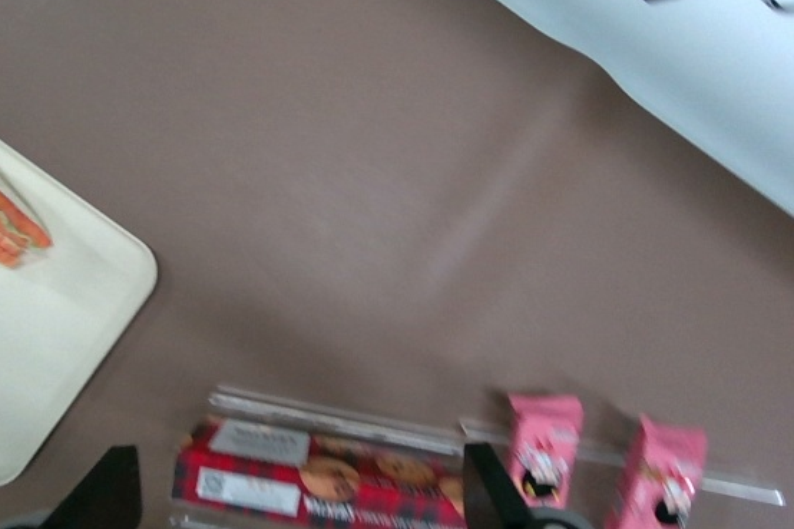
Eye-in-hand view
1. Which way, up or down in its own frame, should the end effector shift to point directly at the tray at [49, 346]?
down
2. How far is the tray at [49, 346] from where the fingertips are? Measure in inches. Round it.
17
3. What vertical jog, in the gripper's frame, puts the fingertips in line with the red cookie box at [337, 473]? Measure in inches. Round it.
down 5
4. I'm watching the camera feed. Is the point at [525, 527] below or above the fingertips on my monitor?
below
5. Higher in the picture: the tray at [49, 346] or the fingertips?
the tray at [49, 346]
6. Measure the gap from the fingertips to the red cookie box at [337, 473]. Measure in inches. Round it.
11
